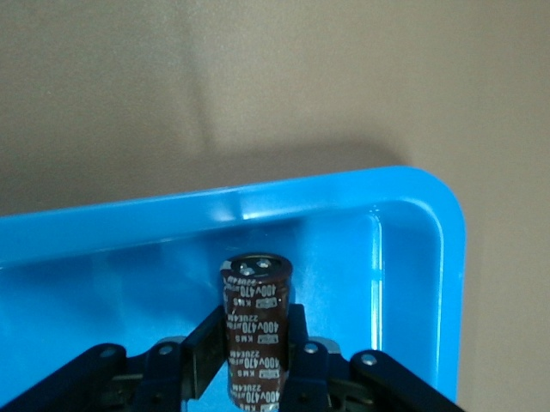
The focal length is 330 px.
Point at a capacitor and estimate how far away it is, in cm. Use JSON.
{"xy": [256, 278], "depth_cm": 12.6}
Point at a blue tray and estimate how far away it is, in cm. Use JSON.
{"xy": [125, 272], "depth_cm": 13.9}
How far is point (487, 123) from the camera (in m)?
0.172
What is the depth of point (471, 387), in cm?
21.5
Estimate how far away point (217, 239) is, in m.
0.146
